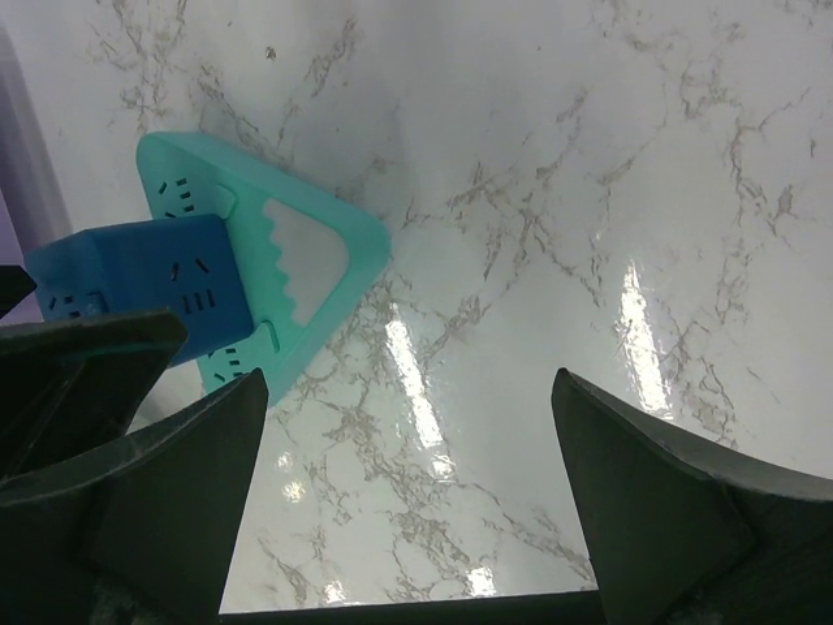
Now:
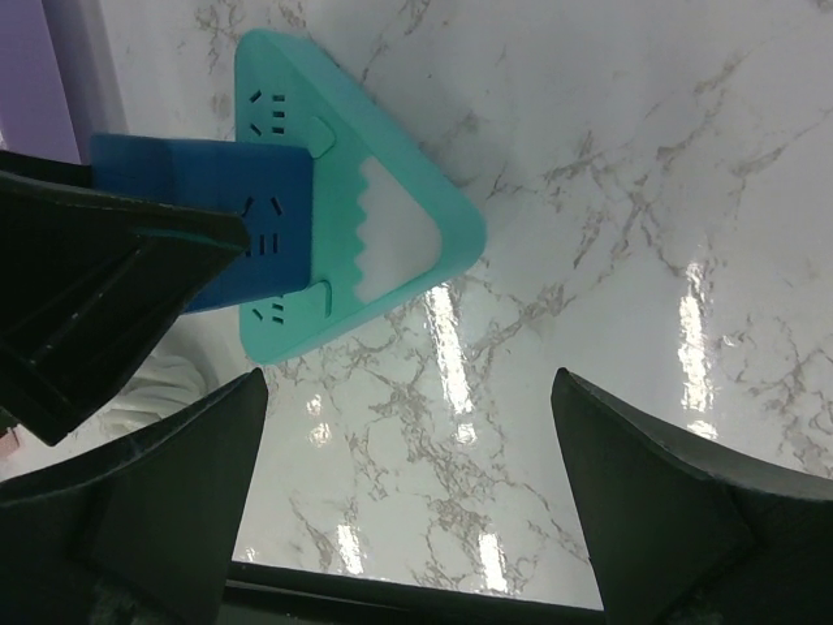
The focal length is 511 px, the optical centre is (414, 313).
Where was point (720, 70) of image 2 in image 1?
[573, 102]
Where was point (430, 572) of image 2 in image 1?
[401, 587]
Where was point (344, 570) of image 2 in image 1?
[319, 602]
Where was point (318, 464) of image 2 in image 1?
[282, 499]
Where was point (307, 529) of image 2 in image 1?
[279, 566]
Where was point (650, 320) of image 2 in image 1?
[555, 317]
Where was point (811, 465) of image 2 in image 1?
[708, 422]
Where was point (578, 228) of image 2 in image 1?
[483, 245]
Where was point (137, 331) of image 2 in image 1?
moved
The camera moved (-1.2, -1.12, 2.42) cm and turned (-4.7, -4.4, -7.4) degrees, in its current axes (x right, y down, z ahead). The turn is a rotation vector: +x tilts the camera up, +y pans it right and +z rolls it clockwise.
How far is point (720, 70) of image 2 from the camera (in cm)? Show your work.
Match in image 1: (573, 102)
Lens distortion: small
Corrected for the turn = (573, 102) rotated by (4.7, 4.4, 7.4) degrees = (655, 71)
Disparity in x = 655 - 720 = -65 px
Pixels from centre = 655 - 414 = 241 px
Depth = (focal length * move right - pixels from centre * move ahead) / disparity = (511 * (-1.2) - 241 * 2.42) / (-65) = (-613.2 - 583.22) / (-65) = -1196.42 / (-65) = 18.4 cm
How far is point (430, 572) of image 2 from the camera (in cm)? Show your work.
Match in image 1: (401, 587)
Lens distortion: small
Corrected for the turn = (401, 587) rotated by (4.7, 4.4, 7.4) degrees = (409, 534)
Disparity in y = 534 - 572 = -38 px
Pixels from centre = 534 - 313 = 221 px
Depth = (focal length * move down - pixels from centre * move ahead) / disparity = (511 * (-1.12) - 221 * 2.42) / (-38) = (-572.32 - 534.82) / (-38) = -1107.14 / (-38) = 29.1 cm
